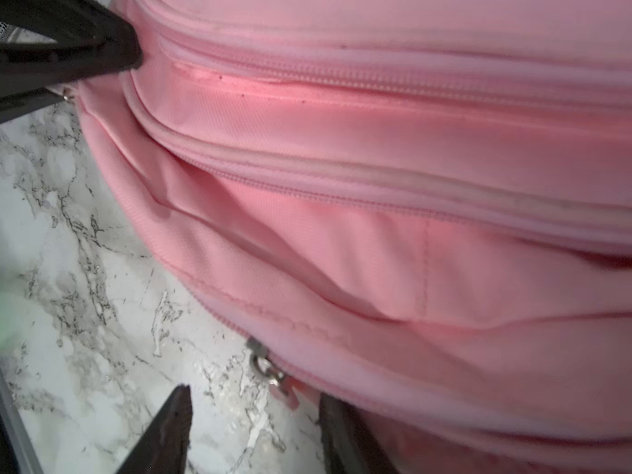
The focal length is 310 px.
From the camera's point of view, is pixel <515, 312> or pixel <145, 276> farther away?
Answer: pixel <145, 276>
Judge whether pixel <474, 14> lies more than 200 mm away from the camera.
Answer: no
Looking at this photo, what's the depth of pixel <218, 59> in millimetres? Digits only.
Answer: 101
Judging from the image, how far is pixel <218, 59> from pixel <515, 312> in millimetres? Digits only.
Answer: 116
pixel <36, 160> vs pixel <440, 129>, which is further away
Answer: pixel <36, 160>
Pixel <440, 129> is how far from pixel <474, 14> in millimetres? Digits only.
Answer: 25
